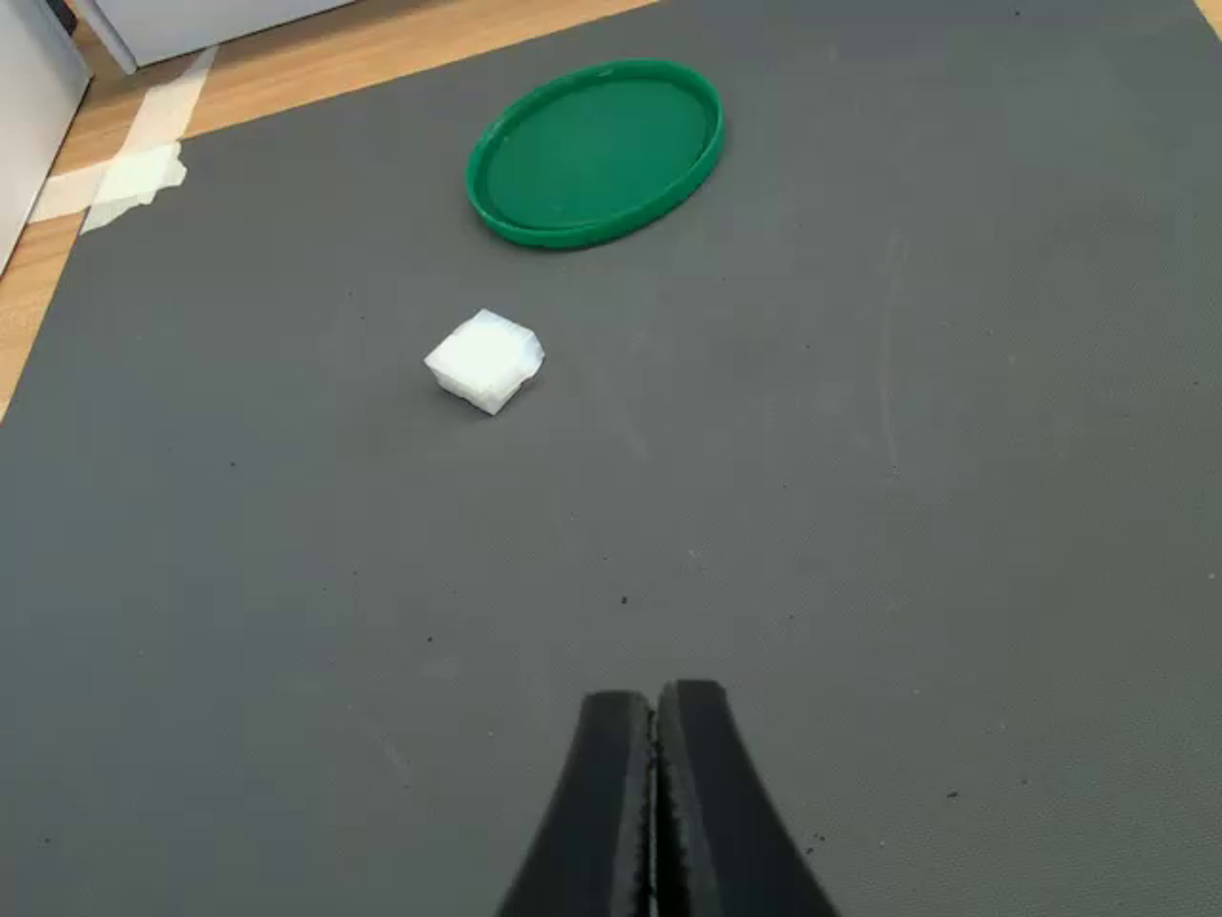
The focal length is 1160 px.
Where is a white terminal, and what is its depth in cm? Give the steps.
Location: (484, 362)
Opposite edges: (453, 393), (519, 327)
Size in pixels = sqrt((519 - 453)^2 + (393 - 327)^2) = 93 px
Actual size ≈ 2.6 cm
Depth = focal length * actual size / size in pixels = 1160 * 2.6 / 93 = 32.4 cm
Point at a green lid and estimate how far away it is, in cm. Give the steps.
Location: (594, 151)
Opposite edges: (475, 209), (720, 98)
Size in pixels = sqrt((720 - 475)^2 + (209 - 98)^2) = 269 px
Actual size ≈ 8.4 cm
Depth = focal length * actual size / size in pixels = 1160 * 8.4 / 269 = 36.2 cm
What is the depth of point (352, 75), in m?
0.467
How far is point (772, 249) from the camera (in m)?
0.325
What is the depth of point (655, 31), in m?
0.409
